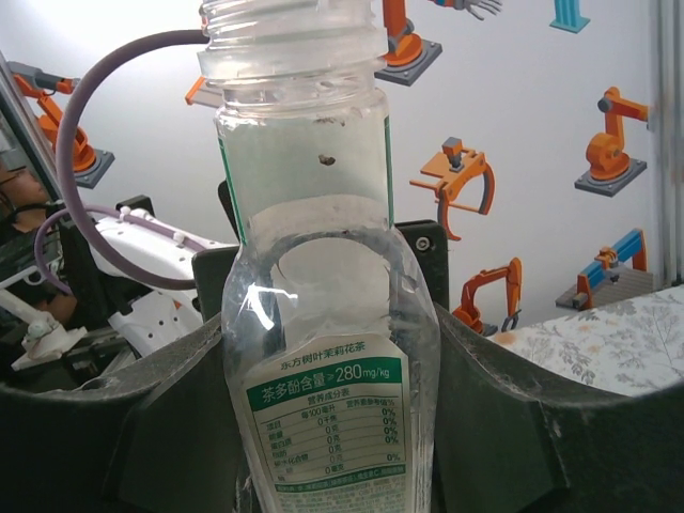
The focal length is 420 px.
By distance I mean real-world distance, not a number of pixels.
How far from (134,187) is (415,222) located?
662 millimetres

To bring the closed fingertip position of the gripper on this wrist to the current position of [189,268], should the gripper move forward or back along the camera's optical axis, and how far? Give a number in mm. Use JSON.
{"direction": "forward", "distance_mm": 205}

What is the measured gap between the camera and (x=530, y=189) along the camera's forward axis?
74.9cm

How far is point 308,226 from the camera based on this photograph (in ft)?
0.321

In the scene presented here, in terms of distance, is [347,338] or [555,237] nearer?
[347,338]

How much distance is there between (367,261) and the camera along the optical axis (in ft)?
0.326

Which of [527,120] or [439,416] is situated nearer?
[439,416]

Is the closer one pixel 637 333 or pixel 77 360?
pixel 637 333

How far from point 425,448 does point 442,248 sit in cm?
9.0

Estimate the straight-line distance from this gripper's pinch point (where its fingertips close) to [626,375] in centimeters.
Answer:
62.7

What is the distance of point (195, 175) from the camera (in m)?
0.708

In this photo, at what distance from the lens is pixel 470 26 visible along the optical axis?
0.650 meters

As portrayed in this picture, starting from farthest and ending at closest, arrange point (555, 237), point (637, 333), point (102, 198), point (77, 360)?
point (77, 360) > point (555, 237) > point (102, 198) > point (637, 333)

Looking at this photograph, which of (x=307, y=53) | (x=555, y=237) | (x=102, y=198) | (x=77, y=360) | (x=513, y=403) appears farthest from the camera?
(x=77, y=360)

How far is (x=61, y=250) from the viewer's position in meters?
0.461

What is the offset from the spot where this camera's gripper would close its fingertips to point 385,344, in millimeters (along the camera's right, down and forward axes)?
(11, 2, -51)

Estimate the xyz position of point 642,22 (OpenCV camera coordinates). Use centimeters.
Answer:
(46.9, -36.4, 65.5)

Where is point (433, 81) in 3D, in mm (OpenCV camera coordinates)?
(144, -280, 678)

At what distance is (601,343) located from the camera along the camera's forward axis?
672mm

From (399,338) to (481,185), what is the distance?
0.697 meters

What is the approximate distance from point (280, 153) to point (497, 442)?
7.1cm

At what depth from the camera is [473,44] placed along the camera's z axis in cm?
66.0

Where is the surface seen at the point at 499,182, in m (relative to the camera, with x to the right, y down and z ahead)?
(0.275, -0.129, 0.742)

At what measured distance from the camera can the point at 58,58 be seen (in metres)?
0.641

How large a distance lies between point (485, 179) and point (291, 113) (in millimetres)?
707

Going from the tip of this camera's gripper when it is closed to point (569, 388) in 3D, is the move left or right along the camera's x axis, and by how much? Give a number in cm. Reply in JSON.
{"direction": "right", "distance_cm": 4.1}

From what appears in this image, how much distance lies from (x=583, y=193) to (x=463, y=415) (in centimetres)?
79.3
